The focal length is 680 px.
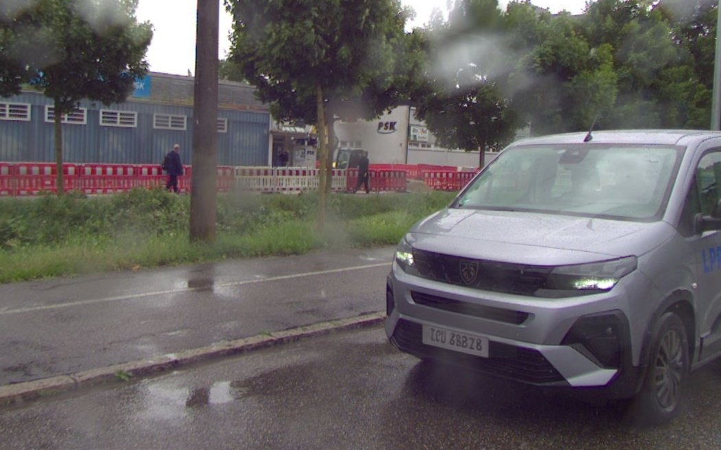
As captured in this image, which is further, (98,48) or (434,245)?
(98,48)

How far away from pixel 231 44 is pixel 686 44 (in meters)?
32.1

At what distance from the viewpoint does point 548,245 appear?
4.21 m

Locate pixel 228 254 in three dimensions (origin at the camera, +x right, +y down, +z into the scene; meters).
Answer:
(-1.94, 0.41, 9.85)

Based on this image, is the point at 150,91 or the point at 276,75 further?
the point at 150,91

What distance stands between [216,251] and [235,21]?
382cm

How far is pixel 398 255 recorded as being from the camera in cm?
519

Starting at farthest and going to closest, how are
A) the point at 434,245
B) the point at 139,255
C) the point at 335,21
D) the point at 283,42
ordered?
the point at 335,21, the point at 283,42, the point at 139,255, the point at 434,245

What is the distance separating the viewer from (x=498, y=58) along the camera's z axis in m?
17.1

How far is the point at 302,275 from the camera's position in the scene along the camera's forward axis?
8.52 metres

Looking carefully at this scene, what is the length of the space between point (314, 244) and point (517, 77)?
8191 mm

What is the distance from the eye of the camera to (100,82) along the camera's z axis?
1612cm

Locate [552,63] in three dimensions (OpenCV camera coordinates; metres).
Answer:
(4.81, -3.97, 17.92)

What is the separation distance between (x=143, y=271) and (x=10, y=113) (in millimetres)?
25251

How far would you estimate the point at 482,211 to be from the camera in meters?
4.92

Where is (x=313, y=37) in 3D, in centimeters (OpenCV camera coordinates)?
(-74, -288, 1066)

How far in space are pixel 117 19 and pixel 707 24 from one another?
1859 inches

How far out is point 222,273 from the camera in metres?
8.28

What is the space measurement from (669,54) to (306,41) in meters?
31.6

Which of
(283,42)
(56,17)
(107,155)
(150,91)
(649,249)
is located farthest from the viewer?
(150,91)

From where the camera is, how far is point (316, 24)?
11.1 meters

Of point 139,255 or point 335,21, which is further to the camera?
point 335,21

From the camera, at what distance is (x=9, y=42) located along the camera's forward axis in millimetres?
14081
